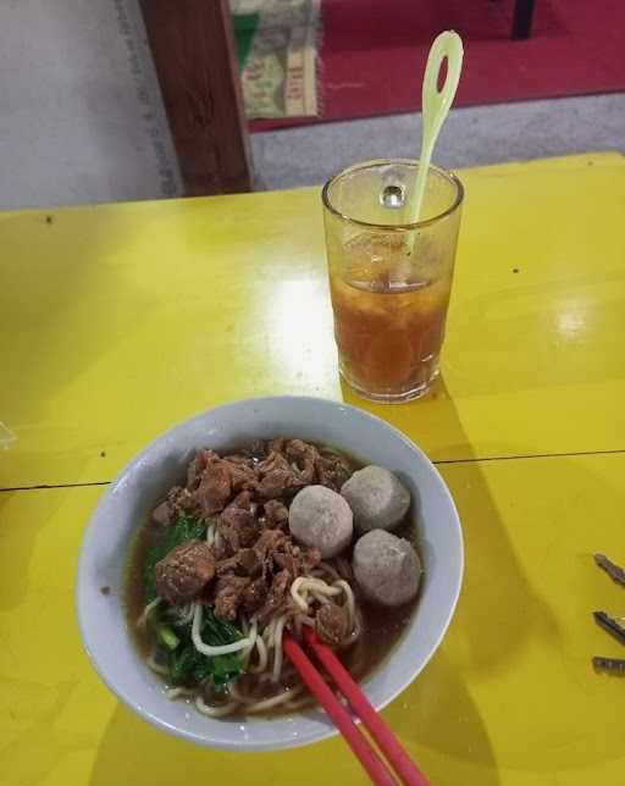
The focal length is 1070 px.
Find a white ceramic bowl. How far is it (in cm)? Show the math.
Location: (167, 470)
Endpoints: (83, 627), (446, 488)
Size in pixels = sqrt((446 - 83)^2 + (627 - 488)^2) = 389 px
Real size ≈ 18.7 cm
Distance = focal length * real size / size in pixels = 1070 * 18.7 / 389 = 51.4 cm
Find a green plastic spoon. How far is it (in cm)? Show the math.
Location: (436, 106)
Endpoints: (411, 221), (451, 31)
Size in pixels = sqrt((451 - 411)^2 + (221 - 31)^2) = 194 px
Real size ≈ 10.0 cm
Distance = focal length * real size / size in pixels = 1070 * 10.0 / 194 = 55.2 cm
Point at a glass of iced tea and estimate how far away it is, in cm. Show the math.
Location: (391, 275)
Endpoints: (391, 160), (391, 402)
Size in pixels = 402 - 160 = 242 px
Real size ≈ 14.2 cm
Distance = focal length * real size / size in pixels = 1070 * 14.2 / 242 = 62.8 cm
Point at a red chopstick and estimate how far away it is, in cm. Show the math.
Location: (337, 713)
Endpoints: (283, 637), (388, 785)
Size in pixels = sqrt((388 - 283)^2 + (785 - 637)^2) = 181 px
Real size ≈ 7.7 cm
Distance = focal length * real size / size in pixels = 1070 * 7.7 / 181 = 45.5 cm
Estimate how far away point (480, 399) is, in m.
0.66
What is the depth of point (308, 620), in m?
0.50
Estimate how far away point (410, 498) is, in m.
0.53
